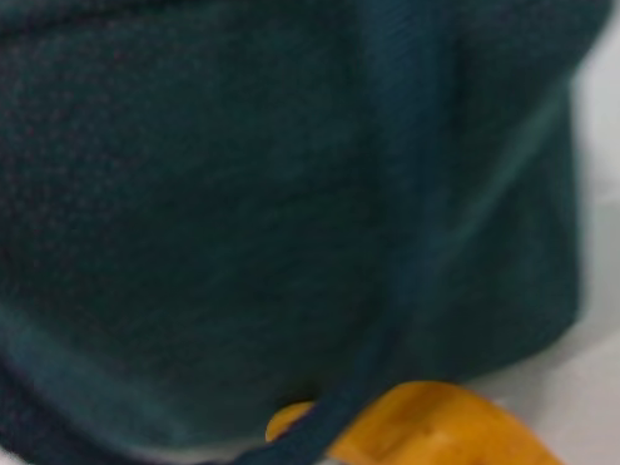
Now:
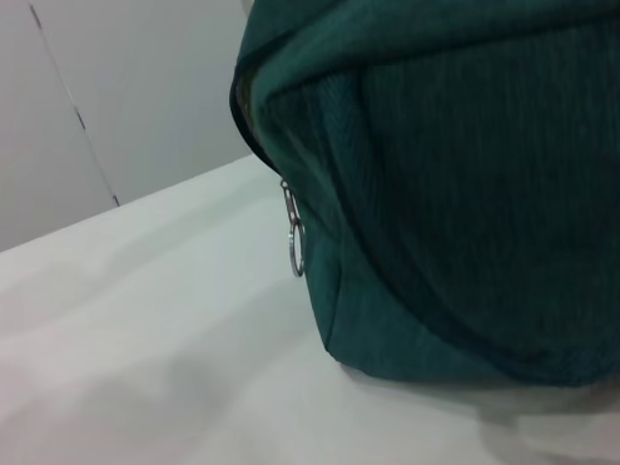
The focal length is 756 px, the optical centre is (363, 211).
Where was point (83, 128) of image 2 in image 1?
out of view
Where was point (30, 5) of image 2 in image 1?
out of view
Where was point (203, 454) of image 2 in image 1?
out of view
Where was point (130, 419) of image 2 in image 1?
out of view
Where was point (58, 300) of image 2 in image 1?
out of view
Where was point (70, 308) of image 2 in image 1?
out of view
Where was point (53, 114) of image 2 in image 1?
out of view
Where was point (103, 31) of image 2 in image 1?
out of view
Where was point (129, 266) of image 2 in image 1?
out of view
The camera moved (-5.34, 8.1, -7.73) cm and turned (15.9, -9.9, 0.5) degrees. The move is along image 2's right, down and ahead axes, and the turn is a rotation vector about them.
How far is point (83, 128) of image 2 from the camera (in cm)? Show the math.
In image 1: out of view, so can't triangulate
Depth by eye ≈ 119.1 cm
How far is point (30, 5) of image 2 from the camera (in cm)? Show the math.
In image 1: out of view, so can't triangulate
Depth by eye ≈ 111.6 cm
